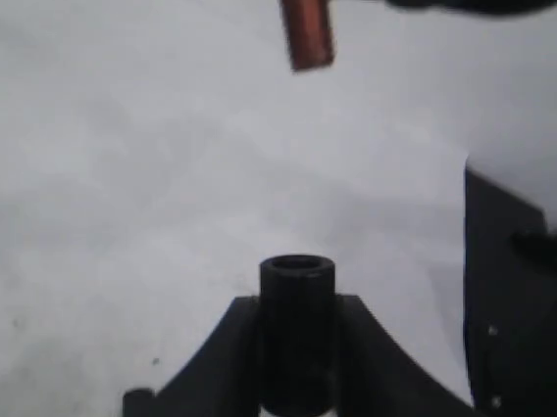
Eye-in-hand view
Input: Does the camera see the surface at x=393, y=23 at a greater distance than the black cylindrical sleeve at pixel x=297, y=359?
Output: Yes.
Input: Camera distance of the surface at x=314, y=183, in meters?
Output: 0.522 meters.
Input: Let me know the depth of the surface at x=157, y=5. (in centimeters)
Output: 66.8 centimeters.
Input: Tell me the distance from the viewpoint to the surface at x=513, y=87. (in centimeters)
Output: 55.5 centimeters.
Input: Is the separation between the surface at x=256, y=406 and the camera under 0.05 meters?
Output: No.
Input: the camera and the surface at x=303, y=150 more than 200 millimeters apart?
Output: Yes.
